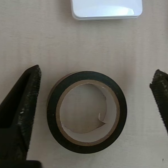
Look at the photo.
Comparing point column 94, row 73 with point column 149, row 150, the nearer to the camera is point column 94, row 73.
Measured from the camera, the farther of point column 68, row 146 and point column 129, row 84 is point column 129, row 84.
Of point column 77, row 8 and point column 146, row 23, the one with the larger depth is point column 146, row 23.
